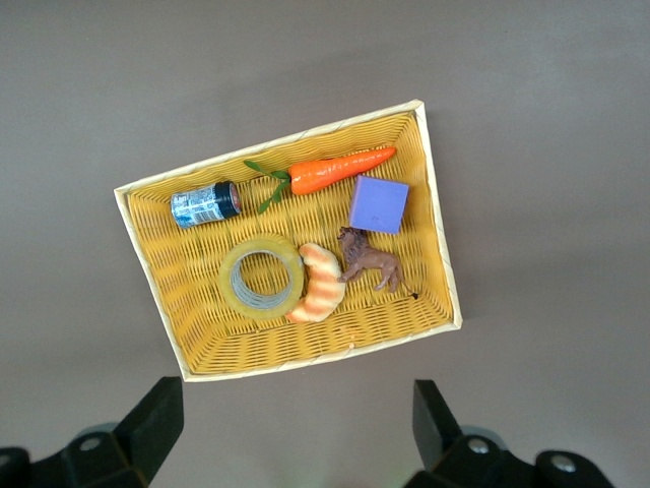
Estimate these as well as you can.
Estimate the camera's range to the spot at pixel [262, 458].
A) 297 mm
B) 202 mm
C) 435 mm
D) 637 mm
D) 637 mm
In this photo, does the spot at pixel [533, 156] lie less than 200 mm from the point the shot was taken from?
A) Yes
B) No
B) No
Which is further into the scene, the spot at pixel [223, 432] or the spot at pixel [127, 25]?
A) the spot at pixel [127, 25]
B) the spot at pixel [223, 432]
B) the spot at pixel [223, 432]
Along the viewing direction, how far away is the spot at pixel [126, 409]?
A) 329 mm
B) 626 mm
B) 626 mm
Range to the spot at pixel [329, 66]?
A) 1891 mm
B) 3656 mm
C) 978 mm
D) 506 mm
D) 506 mm
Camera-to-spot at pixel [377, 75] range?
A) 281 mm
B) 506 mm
B) 506 mm
